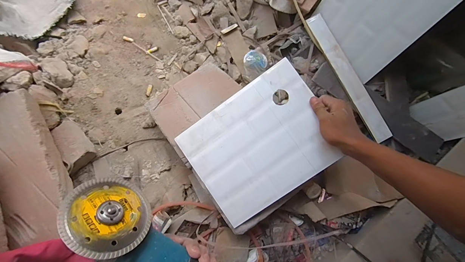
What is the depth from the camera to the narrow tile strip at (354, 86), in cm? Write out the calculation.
Edges: (312, 16), (385, 140)
Real size parallel to the image plane ~ 40.2 cm
Apparent size = sqrt((385 - 312)**2 + (140 - 16)**2) = 144 px
Focal length ~ 220 px
Depth = focal length * real size / apparent size = 220 * 40.2 / 144 = 61.4 cm
